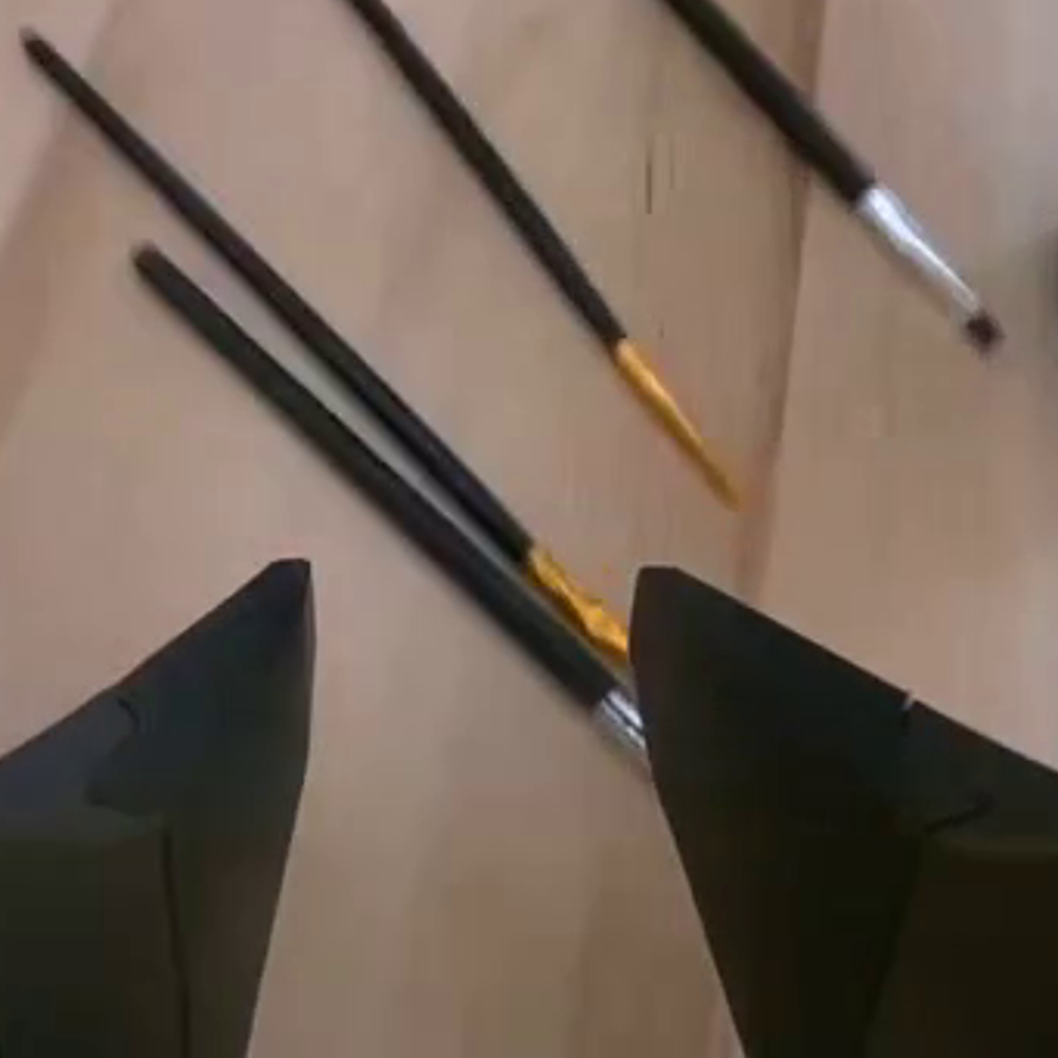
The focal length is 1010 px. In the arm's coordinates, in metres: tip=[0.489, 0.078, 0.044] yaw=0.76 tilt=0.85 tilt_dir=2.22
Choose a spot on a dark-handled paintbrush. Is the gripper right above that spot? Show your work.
Dark-handled paintbrush: pixel (550, 643)
Going straight down, the gripper lands at: (427, 770)
Offset right in the picture ≈ 0.019 m
Offset up in the picture ≈ 0.020 m
Picture right, in the arm's axes = (cos(yaw), sin(yaw)) = (cos(0.76), sin(0.76)) = (0.725, 0.689)
Picture up, in the arm's axes = (-sin(yaw), cos(yaw)) = (-0.689, 0.725)
Move = offset right × picture right + offset up × picture up = 0.019 × (0.725, 0.689) + 0.020 × (-0.689, 0.725) = (0.000, 0.028) m
Target = tip + move = (0.489, 0.078) + (0.000, 0.028) = (0.489, 0.106) m
Length of the move = √(0.000² + 0.028²) = 0.028 m
Lined up (within 0.02 m)? 0.028 ≥ 0.02, so no
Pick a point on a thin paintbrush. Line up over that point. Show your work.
Thin paintbrush: pixel (476, 147)
Going straight down, the gripper lands at: (427, 770)
Offset right in the picture ≈ 0.007 m
Offset up in the picture ≈ 0.112 m
Picture right, in the arm's axes = (cos(yaw), sin(yaw)) = (cos(0.76), sin(0.76)) = (0.725, 0.689)
Picture up, in the arm's axes = (-sin(yaw), cos(yaw)) = (-0.689, 0.725)
Move = offset right × picture right + offset up × picture up = 0.007 × (0.725, 0.689) + 0.112 × (-0.689, 0.725) = (-0.072, 0.086) m
Target = tip + move = (0.489, 0.078) + (-0.072, 0.086) = (0.417, 0.164) m
Length of the move = √((-0.072)² + 0.086²) = 0.112 m
Already lined up (within 0.02 m)? 0.112 ≥ 0.02, so no
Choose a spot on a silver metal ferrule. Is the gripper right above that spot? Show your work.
Silver metal ferrule: pixel (882, 209)
Going straight down, the gripper lands at: (427, 770)
Offset right in the picture ≈ 0.089 m
Offset up in the picture ≈ 0.108 m
Picture right, in the arm's axes = (cos(yaw), sin(yaw)) = (cos(0.76), sin(0.76)) = (0.725, 0.689)
Picture up, in the arm's axes = (-sin(yaw), cos(yaw)) = (-0.689, 0.725)
Move = offset right × picture right + offset up × picture up = 0.089 × (0.725, 0.689) + 0.108 × (-0.689, 0.725) = (-0.010, 0.140) m
Target = tip + move = (0.489, 0.078) + (-0.010, 0.140) = (0.479, 0.218) m
Length of the move = √((-0.010)² + 0.140²) = 0.140 m
Lined up (within 0.02 m)? 0.140 ≥ 0.02, so no
